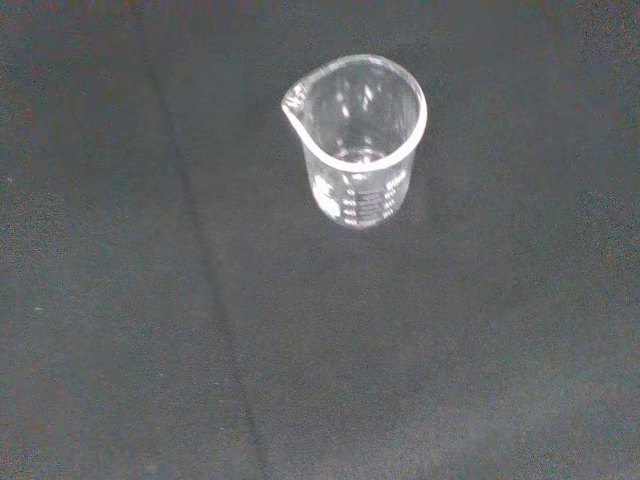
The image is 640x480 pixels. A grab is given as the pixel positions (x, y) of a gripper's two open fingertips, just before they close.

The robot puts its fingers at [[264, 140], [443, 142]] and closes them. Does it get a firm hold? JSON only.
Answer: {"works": true}

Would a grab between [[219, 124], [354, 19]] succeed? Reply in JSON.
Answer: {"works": false, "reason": "misses"}

